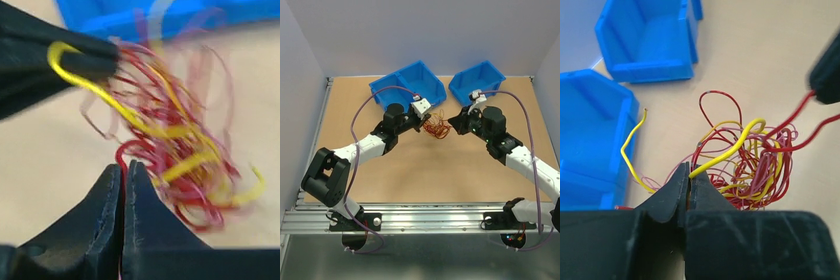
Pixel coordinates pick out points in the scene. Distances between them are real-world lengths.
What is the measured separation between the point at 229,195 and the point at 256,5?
168mm

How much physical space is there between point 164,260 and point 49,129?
0.424 metres

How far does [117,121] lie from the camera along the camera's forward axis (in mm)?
419

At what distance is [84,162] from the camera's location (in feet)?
1.363

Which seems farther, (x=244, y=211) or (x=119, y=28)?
(x=119, y=28)

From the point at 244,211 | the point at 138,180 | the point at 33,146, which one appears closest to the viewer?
the point at 138,180

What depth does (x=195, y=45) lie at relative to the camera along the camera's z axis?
418 mm

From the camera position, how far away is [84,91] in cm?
44.8

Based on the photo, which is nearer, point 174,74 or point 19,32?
point 19,32

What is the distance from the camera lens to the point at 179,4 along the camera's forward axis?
375mm

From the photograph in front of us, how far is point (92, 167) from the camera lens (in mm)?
410

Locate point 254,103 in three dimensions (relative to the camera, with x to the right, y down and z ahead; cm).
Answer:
(10.4, -3.3, 37.5)

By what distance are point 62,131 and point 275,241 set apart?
237 mm

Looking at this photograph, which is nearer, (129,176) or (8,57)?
(129,176)

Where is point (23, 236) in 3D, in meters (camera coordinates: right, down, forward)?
(-0.114, 0.095, 0.410)

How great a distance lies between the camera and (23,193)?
428 mm

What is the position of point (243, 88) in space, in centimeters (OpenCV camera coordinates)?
(9.6, -4.8, 38.4)

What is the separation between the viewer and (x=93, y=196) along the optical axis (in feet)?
0.356

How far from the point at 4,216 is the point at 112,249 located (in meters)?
0.376

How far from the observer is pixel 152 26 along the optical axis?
39.6 cm

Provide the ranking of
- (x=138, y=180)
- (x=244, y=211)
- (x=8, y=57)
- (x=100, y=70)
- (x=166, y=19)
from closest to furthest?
1. (x=138, y=180)
2. (x=8, y=57)
3. (x=100, y=70)
4. (x=244, y=211)
5. (x=166, y=19)

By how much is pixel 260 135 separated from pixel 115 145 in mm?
139

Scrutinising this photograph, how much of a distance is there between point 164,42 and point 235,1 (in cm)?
9.9
